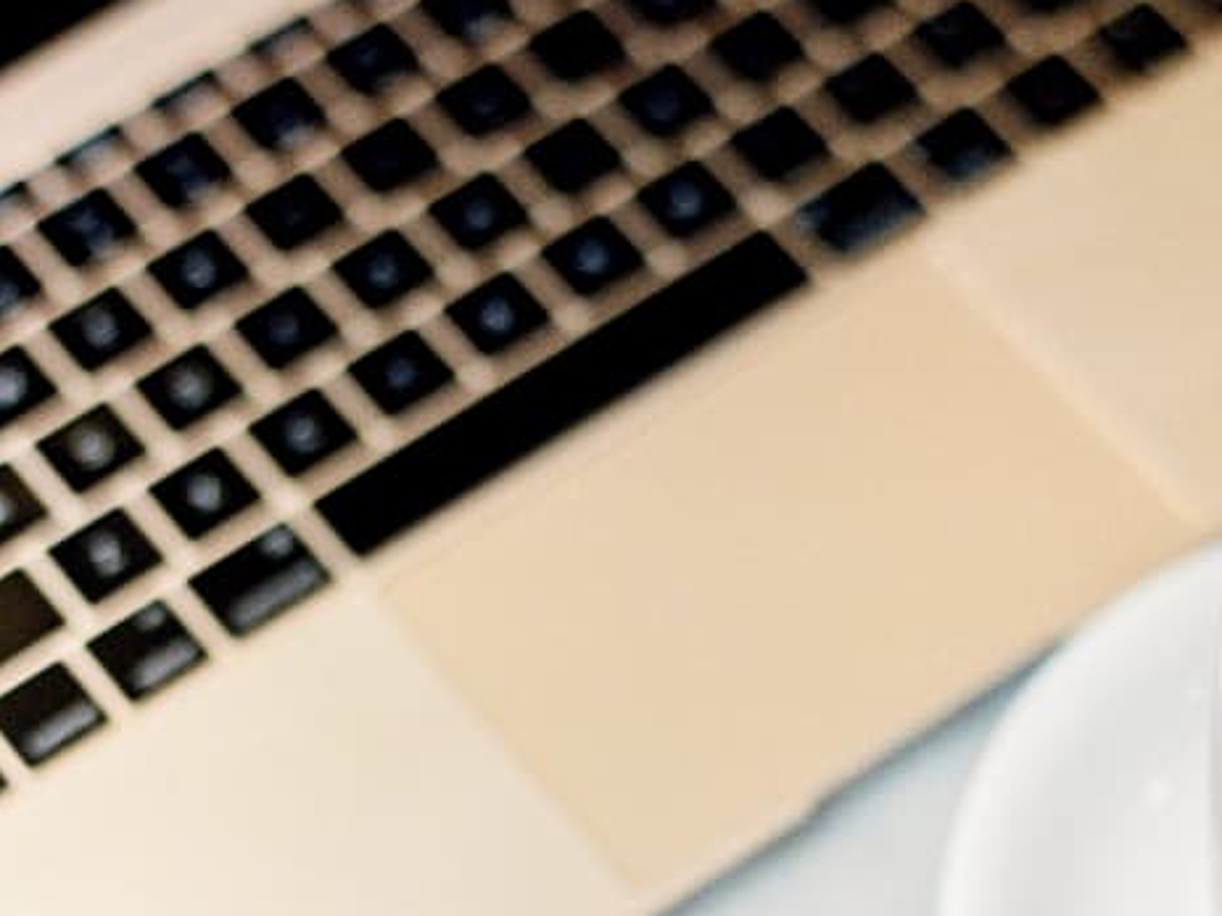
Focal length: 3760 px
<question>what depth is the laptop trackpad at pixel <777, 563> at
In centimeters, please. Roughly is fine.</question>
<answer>approximately 63 centimeters</answer>
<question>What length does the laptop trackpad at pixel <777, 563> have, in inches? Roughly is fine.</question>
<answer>approximately 4 inches</answer>
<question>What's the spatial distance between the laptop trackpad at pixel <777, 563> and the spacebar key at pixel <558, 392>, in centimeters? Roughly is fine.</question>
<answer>approximately 5 centimeters</answer>
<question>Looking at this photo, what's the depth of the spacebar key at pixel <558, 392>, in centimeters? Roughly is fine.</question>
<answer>approximately 65 centimeters</answer>
